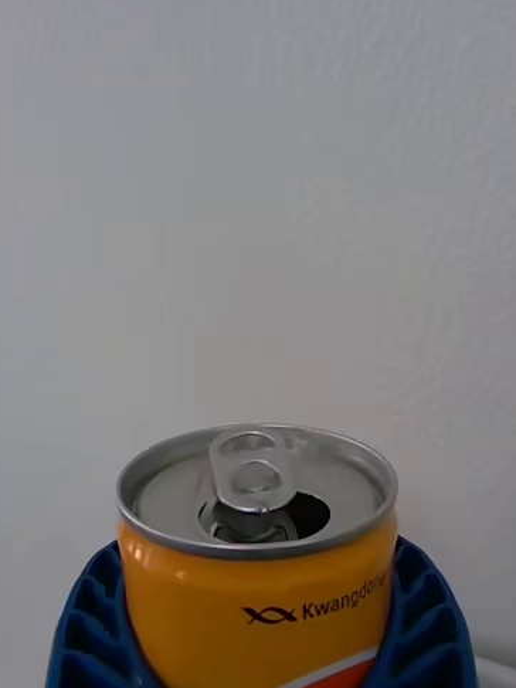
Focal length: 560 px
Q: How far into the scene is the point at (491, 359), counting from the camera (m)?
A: approximately 0.176m
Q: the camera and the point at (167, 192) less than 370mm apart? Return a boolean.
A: true
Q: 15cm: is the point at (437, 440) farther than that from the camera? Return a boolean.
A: true
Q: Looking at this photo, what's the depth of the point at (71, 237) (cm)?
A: approximately 23.8cm
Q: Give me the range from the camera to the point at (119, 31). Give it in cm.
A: approximately 19.3cm
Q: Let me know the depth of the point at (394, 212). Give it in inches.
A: approximately 6.9in
